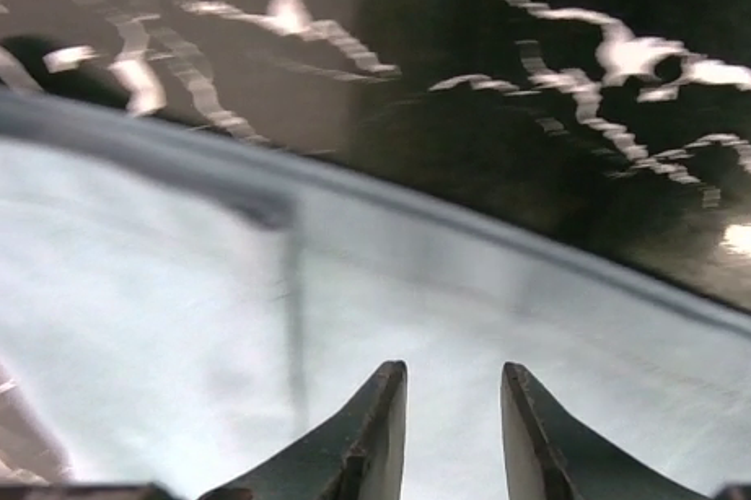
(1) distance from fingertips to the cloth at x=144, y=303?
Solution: Distance is 4.2 in.
